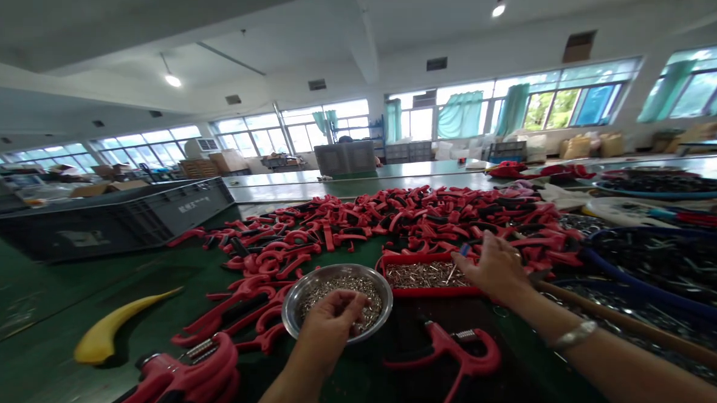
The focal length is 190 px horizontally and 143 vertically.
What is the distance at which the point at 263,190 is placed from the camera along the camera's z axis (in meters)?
7.51

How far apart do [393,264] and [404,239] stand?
135 mm

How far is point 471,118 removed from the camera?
5307 mm

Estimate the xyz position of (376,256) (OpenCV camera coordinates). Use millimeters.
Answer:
(50, 203, 512)

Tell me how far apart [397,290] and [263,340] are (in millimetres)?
241

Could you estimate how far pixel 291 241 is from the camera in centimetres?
56.9

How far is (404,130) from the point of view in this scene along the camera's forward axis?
17.554 feet

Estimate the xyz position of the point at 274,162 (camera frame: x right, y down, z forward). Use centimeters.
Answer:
(-302.5, -185.8, 692.3)

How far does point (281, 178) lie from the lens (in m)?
6.83

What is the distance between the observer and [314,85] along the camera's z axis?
5.25 meters

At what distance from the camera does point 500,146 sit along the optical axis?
5.06m

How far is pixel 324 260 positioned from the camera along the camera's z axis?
51.7 cm

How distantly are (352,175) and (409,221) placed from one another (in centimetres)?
142.9

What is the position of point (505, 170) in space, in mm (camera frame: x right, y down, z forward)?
(938, -257, 1215)

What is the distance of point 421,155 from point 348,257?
16.796 ft

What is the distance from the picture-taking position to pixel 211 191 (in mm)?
1015

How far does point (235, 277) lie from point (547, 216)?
0.90 m
